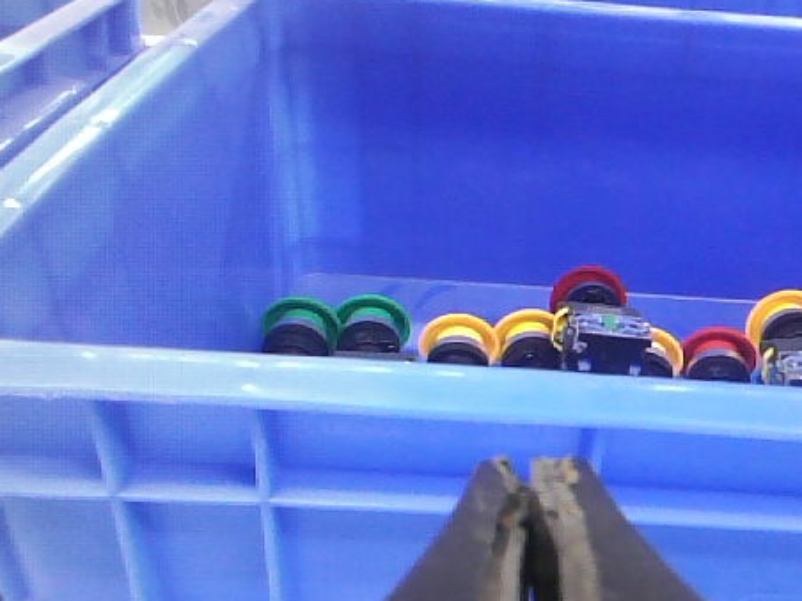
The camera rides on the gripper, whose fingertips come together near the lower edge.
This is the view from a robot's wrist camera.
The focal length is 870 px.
(1) Tell me which way, left or right, the TCP should go for the blue crate at (196, 506).
Solution: left
(2) Determine the axial distance between the fingertips and the blue crate at (196, 506). In millimetres, please. Say it as you would aloud.
Solution: sixty-four millimetres
